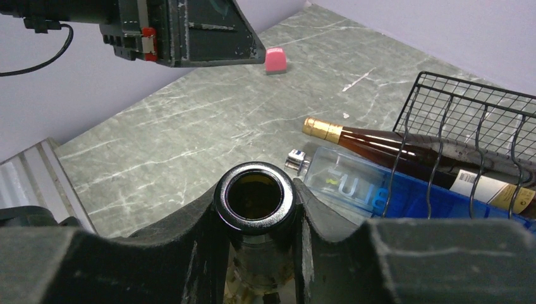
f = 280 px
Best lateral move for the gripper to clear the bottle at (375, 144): left.
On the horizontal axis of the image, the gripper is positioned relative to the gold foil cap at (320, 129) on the left.
